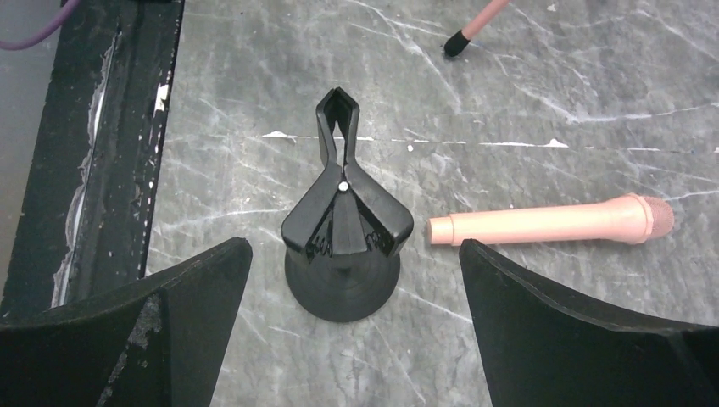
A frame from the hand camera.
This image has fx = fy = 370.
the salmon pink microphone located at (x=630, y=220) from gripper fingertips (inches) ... 13
